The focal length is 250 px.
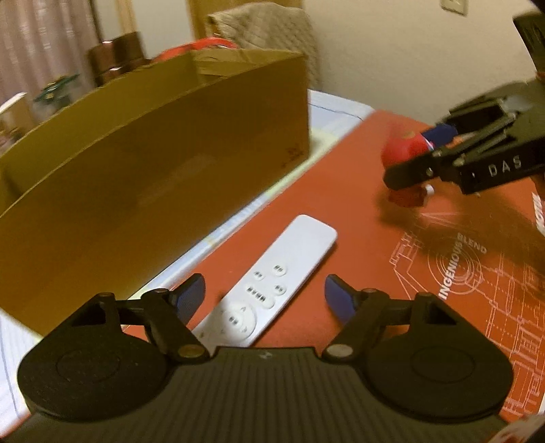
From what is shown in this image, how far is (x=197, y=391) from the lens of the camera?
0.149 feet

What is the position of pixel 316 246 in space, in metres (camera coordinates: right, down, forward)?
(0.038, 0.023, 0.189)

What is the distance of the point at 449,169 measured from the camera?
116 millimetres

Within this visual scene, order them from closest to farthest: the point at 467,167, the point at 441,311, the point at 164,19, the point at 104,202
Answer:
the point at 441,311 → the point at 467,167 → the point at 104,202 → the point at 164,19

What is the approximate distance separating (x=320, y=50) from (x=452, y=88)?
0.516 metres

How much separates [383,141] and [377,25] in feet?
2.155

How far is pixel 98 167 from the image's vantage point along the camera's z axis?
0.124m

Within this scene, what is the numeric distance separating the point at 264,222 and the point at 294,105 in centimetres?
11.6

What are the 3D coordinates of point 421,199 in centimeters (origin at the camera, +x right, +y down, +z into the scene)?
(12.7, -1.4, 18.0)

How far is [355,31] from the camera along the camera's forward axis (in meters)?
0.682

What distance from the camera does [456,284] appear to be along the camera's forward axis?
0.538 ft

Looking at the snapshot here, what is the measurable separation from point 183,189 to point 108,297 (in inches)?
4.46

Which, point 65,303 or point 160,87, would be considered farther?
point 160,87

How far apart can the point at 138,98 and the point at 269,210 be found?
0.803 ft

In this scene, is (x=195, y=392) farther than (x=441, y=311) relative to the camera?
No

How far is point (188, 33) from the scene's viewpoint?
523 mm

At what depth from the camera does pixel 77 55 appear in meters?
0.812

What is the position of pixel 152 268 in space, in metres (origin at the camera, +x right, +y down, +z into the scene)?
(-0.095, 0.044, 0.196)

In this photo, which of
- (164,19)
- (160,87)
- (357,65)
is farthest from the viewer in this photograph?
(357,65)

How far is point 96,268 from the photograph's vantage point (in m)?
0.152

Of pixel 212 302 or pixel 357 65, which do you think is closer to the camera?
pixel 212 302

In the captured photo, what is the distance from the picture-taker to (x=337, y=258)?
202mm

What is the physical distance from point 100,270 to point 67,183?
0.074 metres
